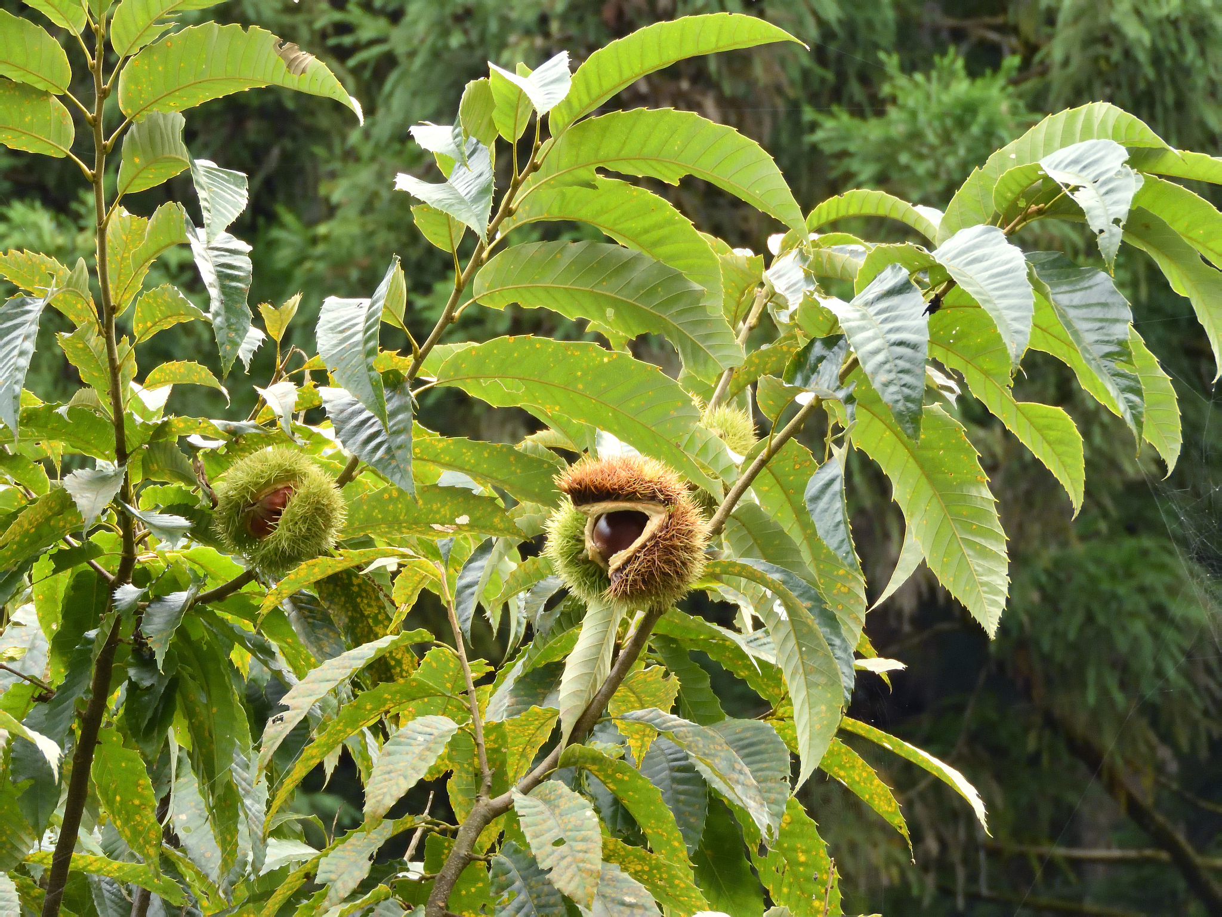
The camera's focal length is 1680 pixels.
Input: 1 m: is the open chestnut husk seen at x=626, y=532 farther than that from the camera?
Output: No.
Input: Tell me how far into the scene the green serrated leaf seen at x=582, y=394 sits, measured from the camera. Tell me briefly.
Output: Somewhere near 0.767 m.
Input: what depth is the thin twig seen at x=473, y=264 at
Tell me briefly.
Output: The thin twig seen at x=473, y=264 sits about 0.774 m away.
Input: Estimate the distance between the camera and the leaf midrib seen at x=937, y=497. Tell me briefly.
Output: Its depth is about 0.749 m.
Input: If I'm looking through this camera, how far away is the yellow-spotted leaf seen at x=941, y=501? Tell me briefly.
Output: Roughly 0.747 m from the viewpoint.
